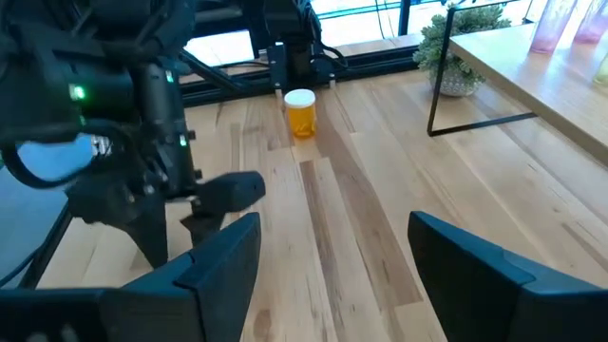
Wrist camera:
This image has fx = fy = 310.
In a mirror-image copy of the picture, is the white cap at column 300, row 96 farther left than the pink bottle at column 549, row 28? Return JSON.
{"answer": "no"}
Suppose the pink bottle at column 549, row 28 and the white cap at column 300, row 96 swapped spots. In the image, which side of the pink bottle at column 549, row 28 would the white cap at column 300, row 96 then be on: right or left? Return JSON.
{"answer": "right"}
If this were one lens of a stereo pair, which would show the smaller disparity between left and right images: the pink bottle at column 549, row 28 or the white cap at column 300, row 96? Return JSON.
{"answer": "the white cap"}
